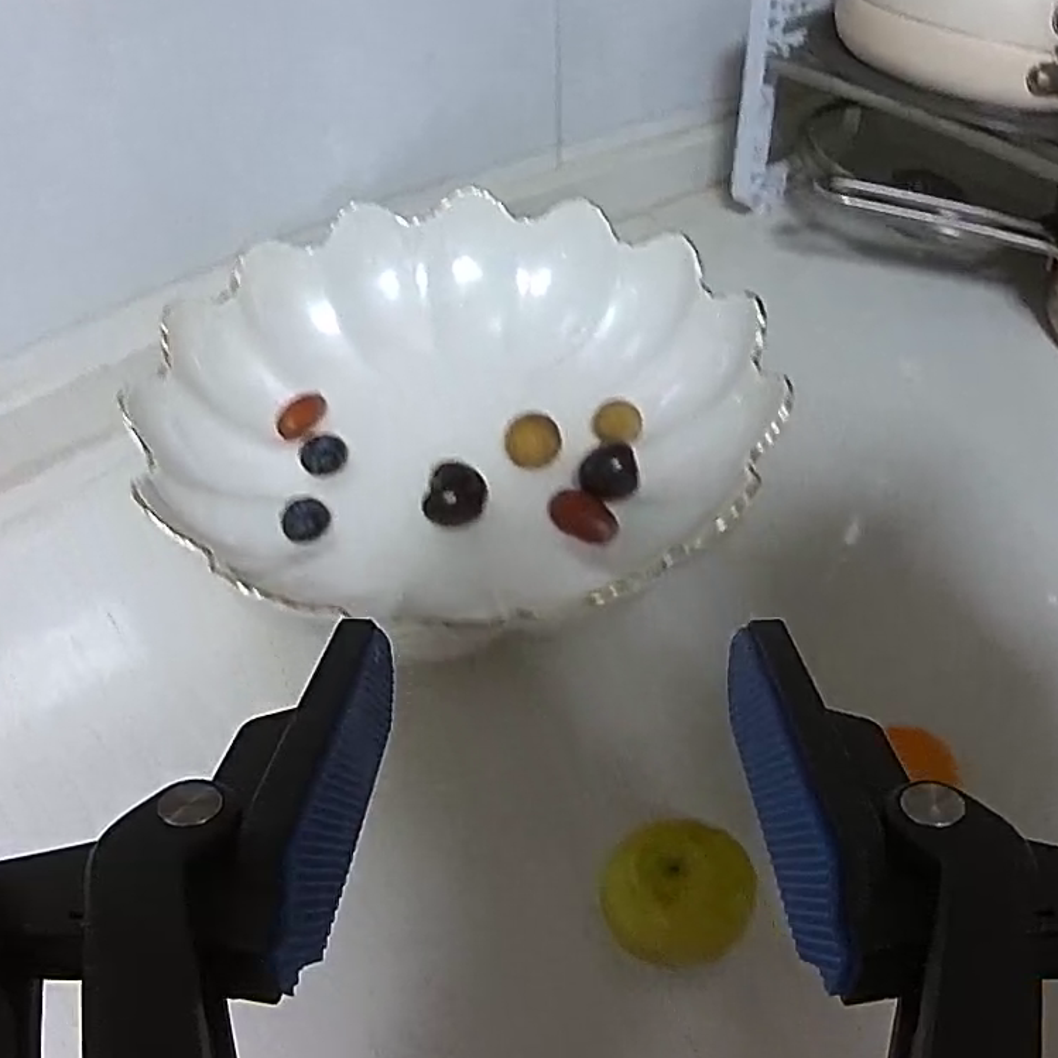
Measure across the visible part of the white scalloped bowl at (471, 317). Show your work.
True size ≈ 27.1 cm
Edge pixels: (146, 453), (777, 375)
Size in the image = √((777 - 146)² + (453 - 375)²) = 636 px
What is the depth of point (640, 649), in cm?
33.6
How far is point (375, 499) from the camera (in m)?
0.384
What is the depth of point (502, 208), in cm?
46.9
